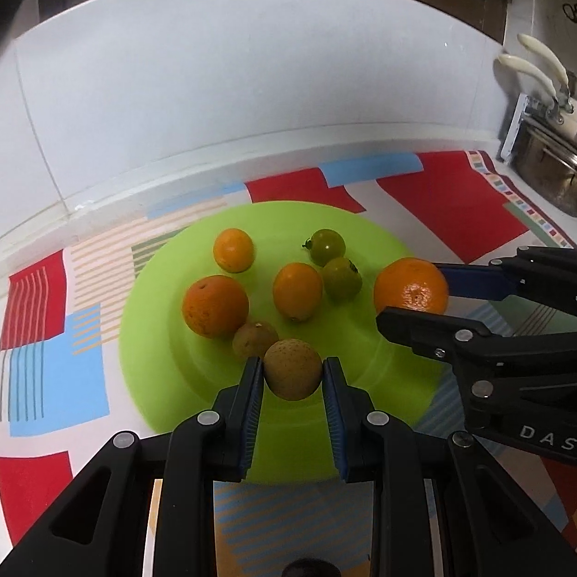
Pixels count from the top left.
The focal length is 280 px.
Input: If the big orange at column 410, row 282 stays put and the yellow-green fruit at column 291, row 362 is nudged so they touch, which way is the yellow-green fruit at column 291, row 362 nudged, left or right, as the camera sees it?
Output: right
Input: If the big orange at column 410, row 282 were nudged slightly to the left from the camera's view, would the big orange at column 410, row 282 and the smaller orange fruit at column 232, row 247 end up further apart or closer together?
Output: closer together
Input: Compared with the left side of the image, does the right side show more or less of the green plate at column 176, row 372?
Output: less
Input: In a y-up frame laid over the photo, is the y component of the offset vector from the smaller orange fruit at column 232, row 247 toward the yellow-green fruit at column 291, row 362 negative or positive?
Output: negative
